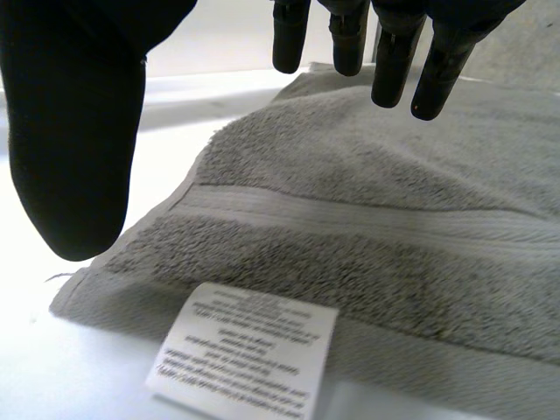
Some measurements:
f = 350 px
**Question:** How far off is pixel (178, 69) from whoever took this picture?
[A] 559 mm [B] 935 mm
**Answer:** [A] 559 mm

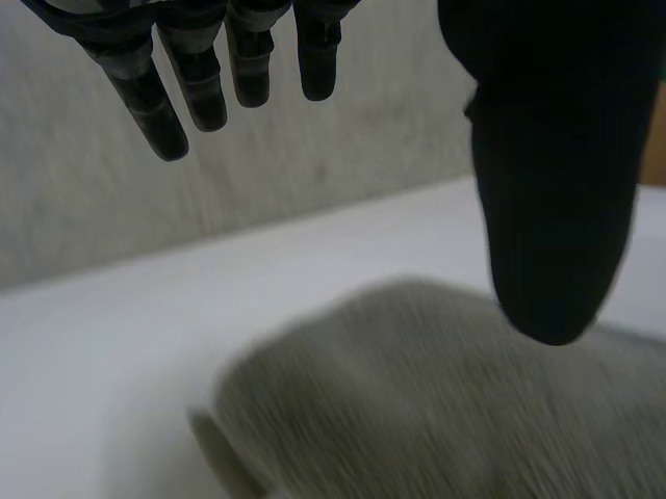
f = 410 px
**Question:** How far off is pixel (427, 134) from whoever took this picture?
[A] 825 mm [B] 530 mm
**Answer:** [A] 825 mm

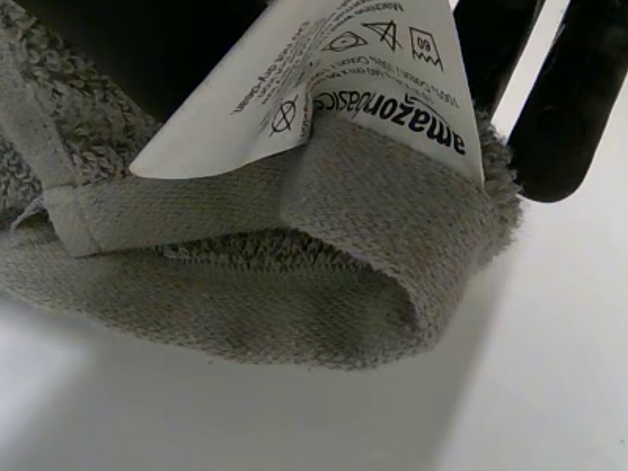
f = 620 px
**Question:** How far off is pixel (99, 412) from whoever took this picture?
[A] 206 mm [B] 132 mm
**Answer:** [B] 132 mm

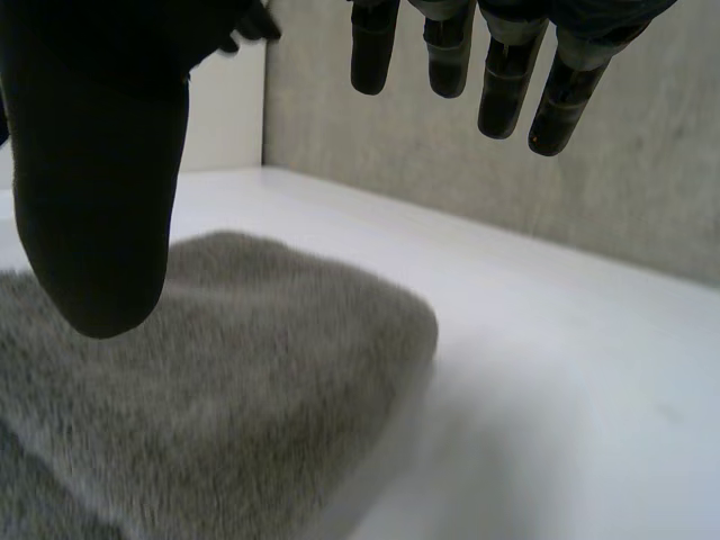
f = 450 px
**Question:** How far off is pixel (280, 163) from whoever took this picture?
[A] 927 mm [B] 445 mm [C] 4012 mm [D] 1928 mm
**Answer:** [A] 927 mm

